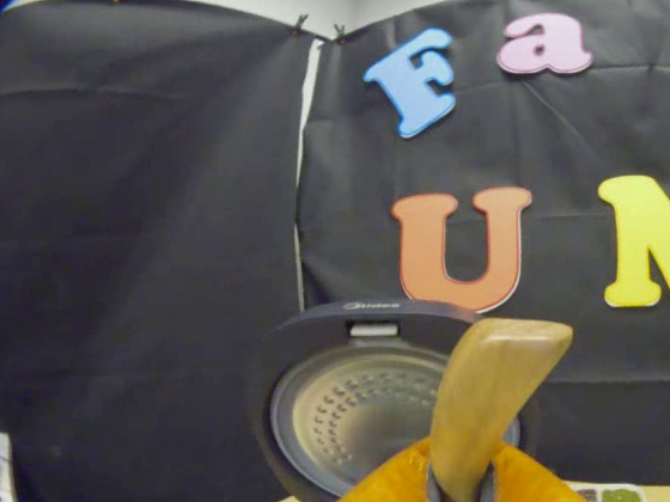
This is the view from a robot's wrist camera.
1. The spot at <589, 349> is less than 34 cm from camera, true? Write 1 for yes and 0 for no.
0
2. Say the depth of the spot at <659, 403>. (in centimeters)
48.3 cm
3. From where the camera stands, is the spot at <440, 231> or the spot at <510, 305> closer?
the spot at <510, 305>
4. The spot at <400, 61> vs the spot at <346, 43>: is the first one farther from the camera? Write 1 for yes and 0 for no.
0
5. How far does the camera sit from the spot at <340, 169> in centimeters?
109.7 cm
